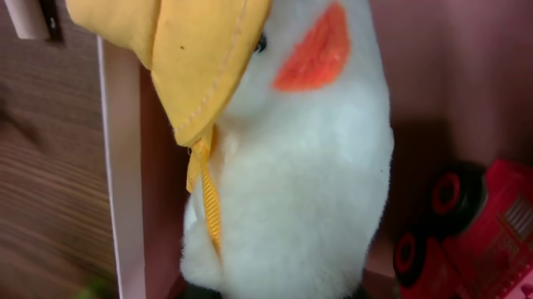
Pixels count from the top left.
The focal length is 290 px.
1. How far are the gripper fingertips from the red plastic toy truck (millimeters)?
~84 mm.
